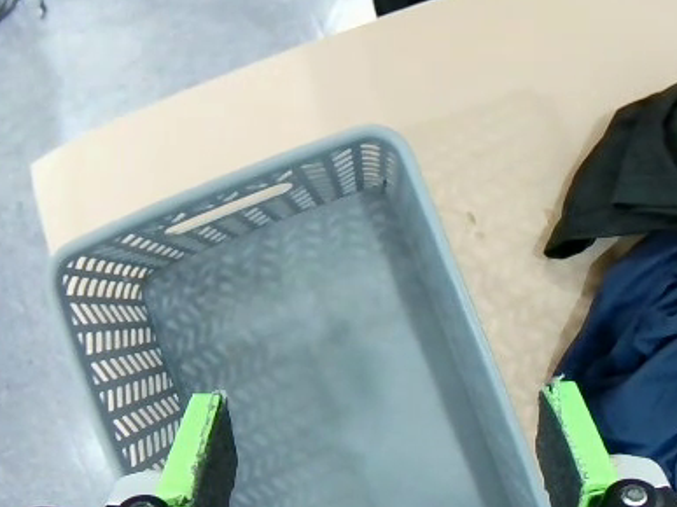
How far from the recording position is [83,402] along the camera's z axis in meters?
1.377

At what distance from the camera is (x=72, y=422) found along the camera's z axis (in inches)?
54.25

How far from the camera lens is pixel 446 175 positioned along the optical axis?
455 mm

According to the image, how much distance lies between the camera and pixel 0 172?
4.688 feet

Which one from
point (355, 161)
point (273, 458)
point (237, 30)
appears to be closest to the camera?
point (355, 161)

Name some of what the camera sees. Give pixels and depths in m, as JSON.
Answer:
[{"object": "table", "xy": [527, 72], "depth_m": 0.453}, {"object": "empty grey basket", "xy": [109, 336], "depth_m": 0.388}]

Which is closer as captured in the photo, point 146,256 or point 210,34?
point 146,256

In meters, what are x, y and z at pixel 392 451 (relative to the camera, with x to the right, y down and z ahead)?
(0.037, 0.144, 0.442)

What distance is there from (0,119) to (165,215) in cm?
136.8

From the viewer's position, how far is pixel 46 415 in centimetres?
138.6

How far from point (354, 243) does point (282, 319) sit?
75 millimetres

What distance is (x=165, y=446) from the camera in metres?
0.400

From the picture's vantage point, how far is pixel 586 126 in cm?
44.7

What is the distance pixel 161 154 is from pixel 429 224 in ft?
0.802

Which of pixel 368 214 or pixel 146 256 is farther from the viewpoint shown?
pixel 368 214

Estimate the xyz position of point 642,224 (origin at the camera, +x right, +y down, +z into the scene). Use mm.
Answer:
(194, -18, 374)

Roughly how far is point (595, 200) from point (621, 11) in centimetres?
17.7

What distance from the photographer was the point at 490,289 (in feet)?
1.468
